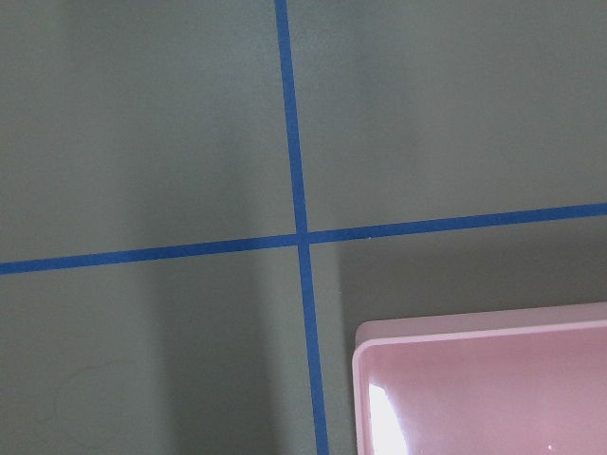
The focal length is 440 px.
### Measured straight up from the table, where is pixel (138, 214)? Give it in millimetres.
about 0 millimeters

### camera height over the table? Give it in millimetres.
about 376 millimeters

